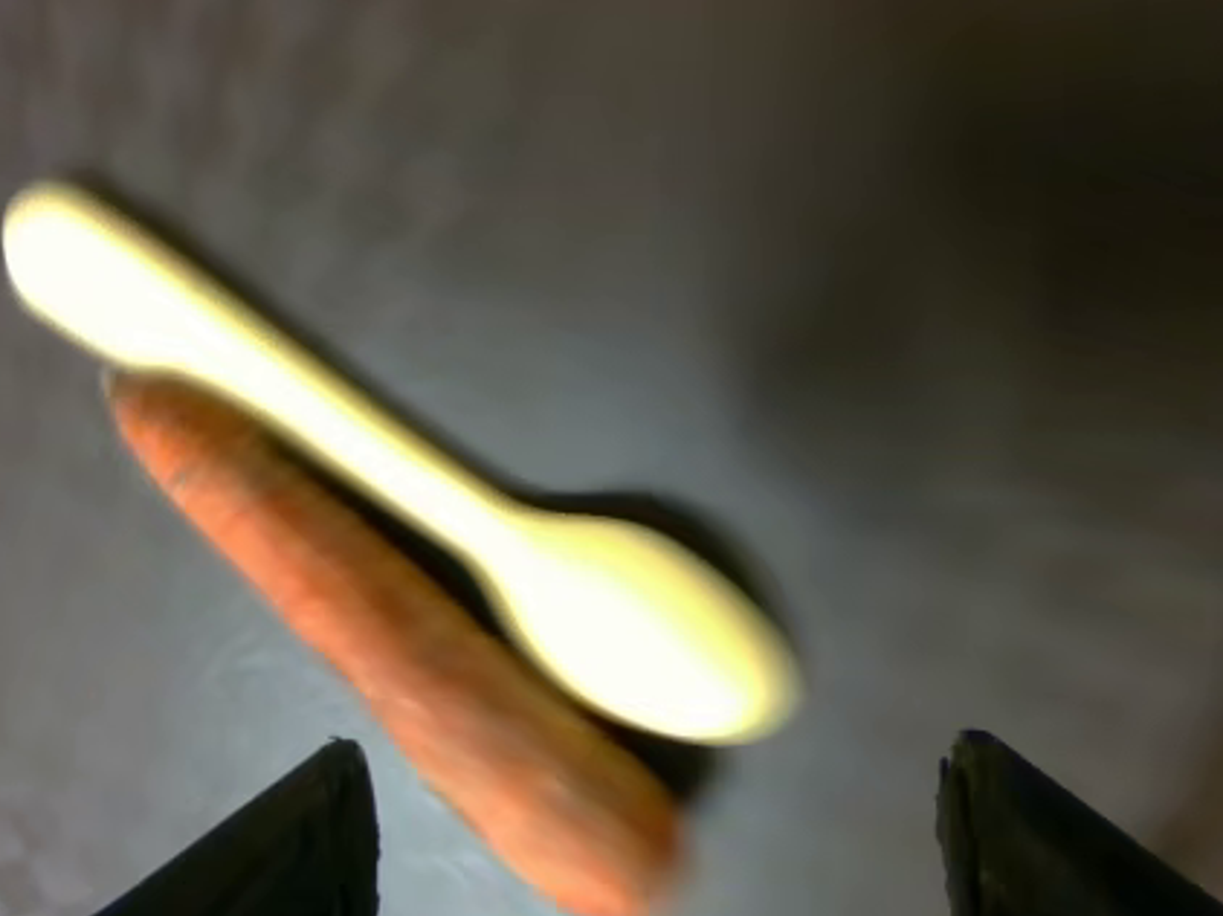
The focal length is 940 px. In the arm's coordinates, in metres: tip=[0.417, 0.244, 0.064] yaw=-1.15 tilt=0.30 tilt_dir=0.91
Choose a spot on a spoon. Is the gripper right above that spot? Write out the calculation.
Spoon: at (633, 621)
Going straight down, the gripper lands at: (701, 611)
Gap right in the picture: about -0.012 m
Gap up in the picture: about -0.001 m
Picture right, in the arm's axes = (cos(yaw), sin(yaw)) = (cos(-1.15), sin(-1.15)) = (0.408, -0.913)
Picture up, in the arm's axes = (-sin(yaw), cos(yaw)) = (0.913, 0.408)
Move = gap right * picture right + gap up * picture up = -0.012 * (0.408, -0.913) + (-0.001) * (0.913, 0.408) = (-0.006, 0.011) m
New position = tip + move = (0.417, 0.244) + (-0.006, 0.011) = (0.411, 0.255) m
Distance to move = sqrt((-0.006)^2 + 0.011^2) = 0.013 m
Lined up (within 0.02 m)? 0.013 < 0.02, so yes
